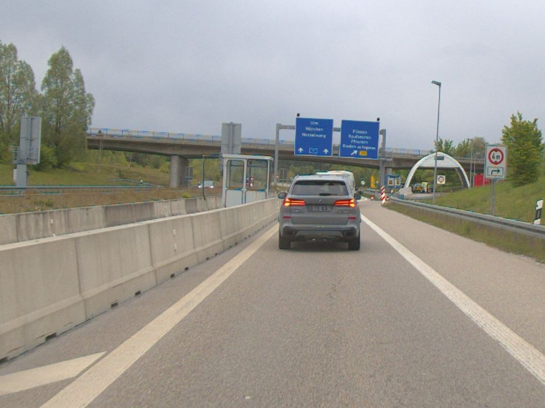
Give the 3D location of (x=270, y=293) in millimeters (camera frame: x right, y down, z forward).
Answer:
(-19, 1225, 12601)

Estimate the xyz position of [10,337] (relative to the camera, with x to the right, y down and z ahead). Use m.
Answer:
(-2.21, 1.08, 7.67)

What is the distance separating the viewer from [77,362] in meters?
7.71

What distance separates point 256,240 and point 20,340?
16.1m

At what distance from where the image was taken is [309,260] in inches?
713

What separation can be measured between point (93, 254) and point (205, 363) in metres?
3.18

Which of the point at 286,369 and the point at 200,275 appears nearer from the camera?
the point at 286,369

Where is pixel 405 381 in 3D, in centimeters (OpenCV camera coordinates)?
(105, 133, 682)

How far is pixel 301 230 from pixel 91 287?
10129mm

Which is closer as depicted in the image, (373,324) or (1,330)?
(1,330)

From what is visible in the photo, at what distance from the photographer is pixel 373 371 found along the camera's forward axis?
23.6 ft

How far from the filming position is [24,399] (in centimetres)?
640

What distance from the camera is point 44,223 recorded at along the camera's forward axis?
19642 millimetres

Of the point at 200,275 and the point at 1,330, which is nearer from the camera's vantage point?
the point at 1,330

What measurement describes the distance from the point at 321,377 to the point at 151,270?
6.38m

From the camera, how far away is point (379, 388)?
6.59 m

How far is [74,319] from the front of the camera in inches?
371

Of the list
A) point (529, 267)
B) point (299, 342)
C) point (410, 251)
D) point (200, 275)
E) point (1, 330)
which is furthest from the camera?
point (410, 251)

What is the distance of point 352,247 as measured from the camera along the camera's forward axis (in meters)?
20.9

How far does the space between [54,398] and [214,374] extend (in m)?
1.33

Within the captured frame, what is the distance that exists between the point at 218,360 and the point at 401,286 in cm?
618

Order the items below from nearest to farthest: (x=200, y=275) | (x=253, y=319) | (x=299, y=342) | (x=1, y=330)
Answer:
1. (x=1, y=330)
2. (x=299, y=342)
3. (x=253, y=319)
4. (x=200, y=275)

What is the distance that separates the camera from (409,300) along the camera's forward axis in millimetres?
11774
